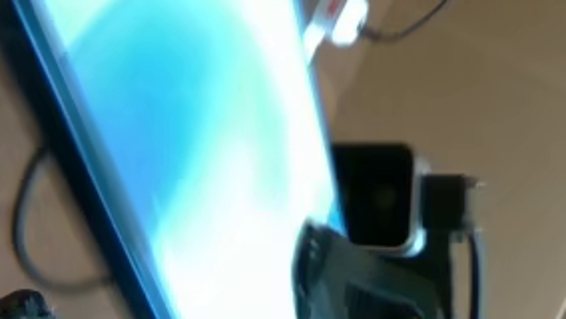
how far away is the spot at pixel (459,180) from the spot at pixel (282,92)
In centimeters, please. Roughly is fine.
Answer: 13 centimeters
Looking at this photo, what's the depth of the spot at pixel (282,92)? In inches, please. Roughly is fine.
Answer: 5 inches
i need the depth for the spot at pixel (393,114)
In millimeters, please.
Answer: 978 millimeters
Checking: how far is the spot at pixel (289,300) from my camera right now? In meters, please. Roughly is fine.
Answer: 0.15 meters
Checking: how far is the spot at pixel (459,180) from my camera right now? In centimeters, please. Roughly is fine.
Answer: 25 centimeters
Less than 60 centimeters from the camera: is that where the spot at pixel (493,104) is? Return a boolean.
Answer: false
